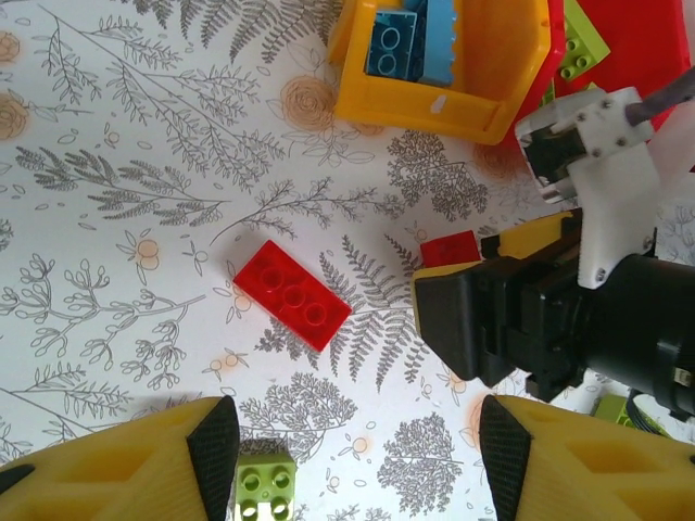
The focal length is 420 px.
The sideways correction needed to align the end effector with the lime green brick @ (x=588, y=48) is 7 inches to the right.
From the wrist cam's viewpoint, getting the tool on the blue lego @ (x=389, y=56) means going up.
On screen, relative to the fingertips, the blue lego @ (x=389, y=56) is higher.
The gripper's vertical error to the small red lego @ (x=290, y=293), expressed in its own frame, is 2 inches down.
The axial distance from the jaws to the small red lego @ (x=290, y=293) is 5 inches.
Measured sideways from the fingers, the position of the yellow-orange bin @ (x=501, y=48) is 4 inches to the right.
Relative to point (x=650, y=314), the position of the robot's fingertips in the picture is lower.
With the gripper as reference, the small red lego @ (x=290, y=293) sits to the left.
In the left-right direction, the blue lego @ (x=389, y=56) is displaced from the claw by 1 inch to the right.
